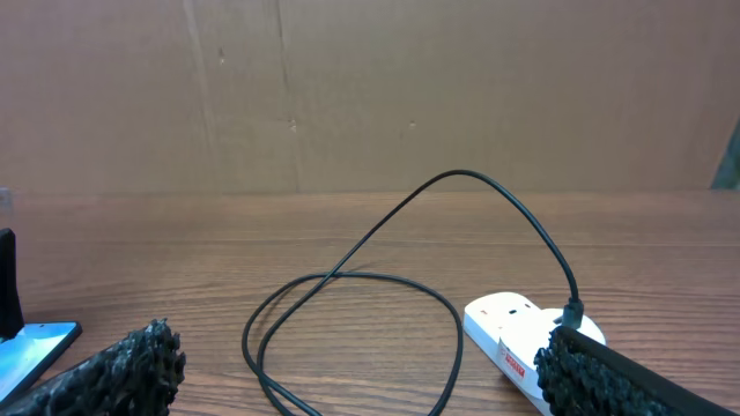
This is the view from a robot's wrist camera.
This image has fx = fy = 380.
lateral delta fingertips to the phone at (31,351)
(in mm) left: 300 mm
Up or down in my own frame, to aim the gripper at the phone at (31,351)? down
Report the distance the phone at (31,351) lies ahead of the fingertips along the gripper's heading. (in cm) 17.4 cm
